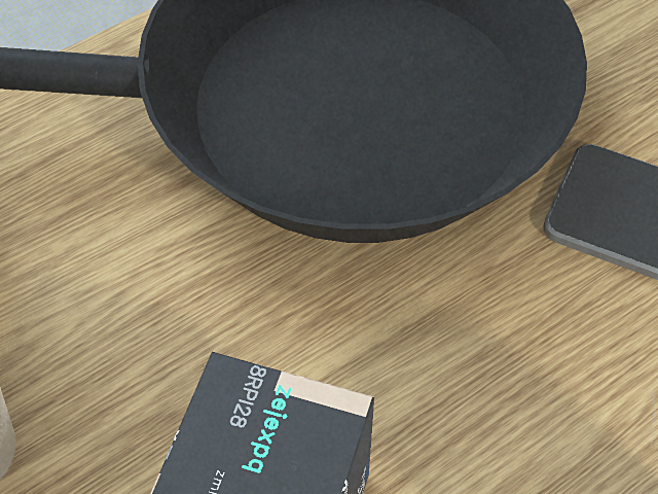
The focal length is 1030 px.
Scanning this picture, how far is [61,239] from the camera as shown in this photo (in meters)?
0.535

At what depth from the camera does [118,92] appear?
547 mm

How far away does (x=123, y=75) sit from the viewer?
1.780ft

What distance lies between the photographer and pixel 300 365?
0.492 m

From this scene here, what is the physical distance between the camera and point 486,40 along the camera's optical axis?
2.009ft

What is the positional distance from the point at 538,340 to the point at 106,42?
0.313 m

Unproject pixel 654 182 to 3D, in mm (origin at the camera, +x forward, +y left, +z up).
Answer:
(545, -173, 34)

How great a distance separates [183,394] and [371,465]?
95 millimetres

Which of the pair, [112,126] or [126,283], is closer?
[126,283]

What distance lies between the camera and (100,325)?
50.5cm

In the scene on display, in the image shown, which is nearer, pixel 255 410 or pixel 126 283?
pixel 255 410

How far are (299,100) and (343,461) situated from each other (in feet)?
0.862

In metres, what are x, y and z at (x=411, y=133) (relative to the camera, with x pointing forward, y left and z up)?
(0.571, -0.046, 0.063)

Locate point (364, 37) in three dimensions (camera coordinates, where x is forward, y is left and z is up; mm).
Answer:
(614, -21, 125)

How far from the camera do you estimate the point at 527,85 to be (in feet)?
1.917

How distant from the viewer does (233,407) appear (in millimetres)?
393

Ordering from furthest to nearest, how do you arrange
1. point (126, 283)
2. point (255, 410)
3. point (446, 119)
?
point (446, 119)
point (126, 283)
point (255, 410)

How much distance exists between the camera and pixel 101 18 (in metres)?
1.691

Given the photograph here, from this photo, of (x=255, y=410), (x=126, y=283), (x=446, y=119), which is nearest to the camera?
(x=255, y=410)

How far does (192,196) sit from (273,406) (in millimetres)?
188

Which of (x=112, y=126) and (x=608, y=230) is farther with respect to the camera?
(x=112, y=126)

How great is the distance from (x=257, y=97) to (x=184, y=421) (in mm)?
249

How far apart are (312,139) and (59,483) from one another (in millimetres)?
227
